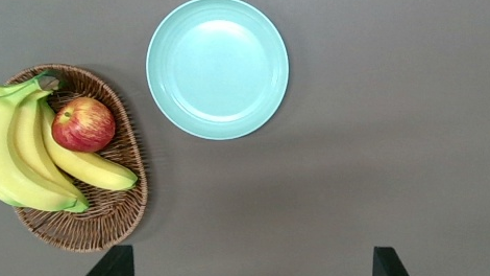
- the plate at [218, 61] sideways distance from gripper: 7.9cm left
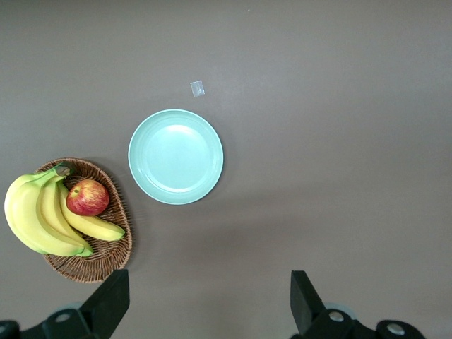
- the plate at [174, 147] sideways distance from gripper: 10.4cm left
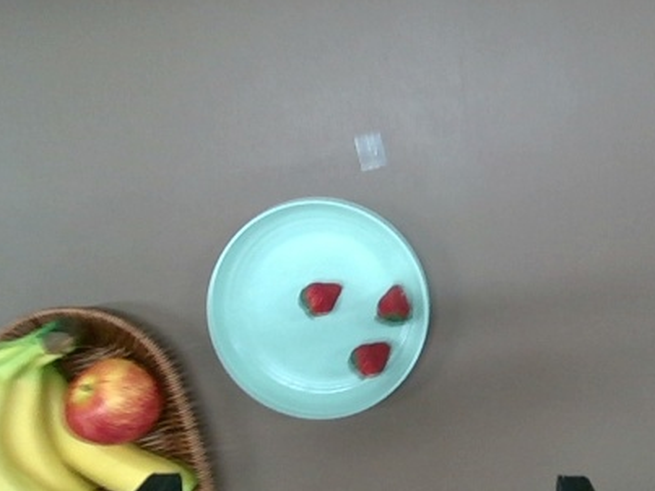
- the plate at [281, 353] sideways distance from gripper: 11.0cm left
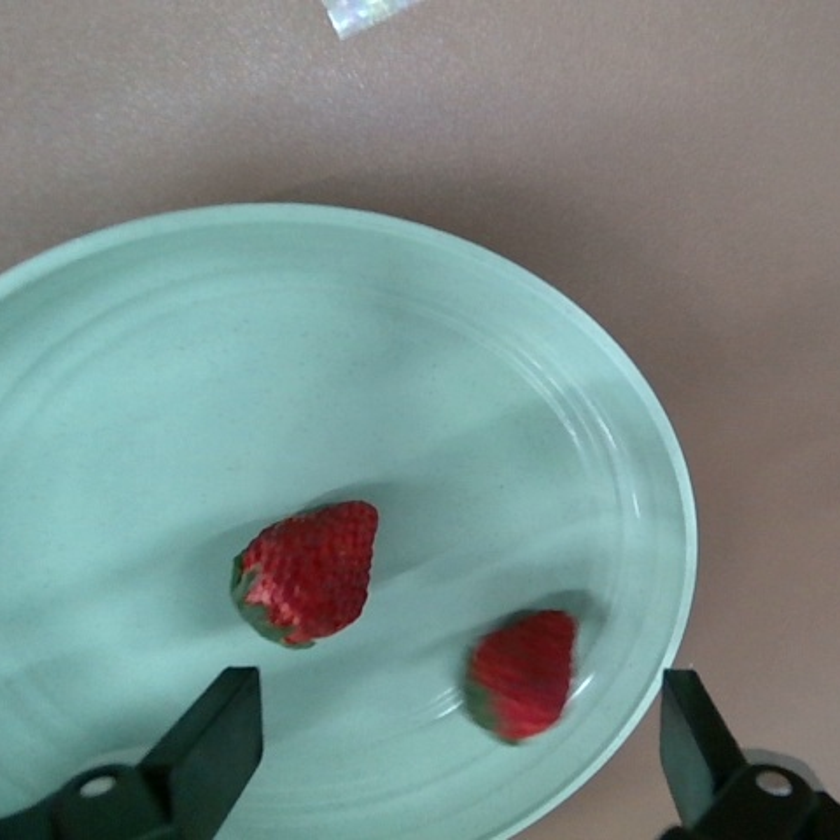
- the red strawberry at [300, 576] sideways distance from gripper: 3.8cm left
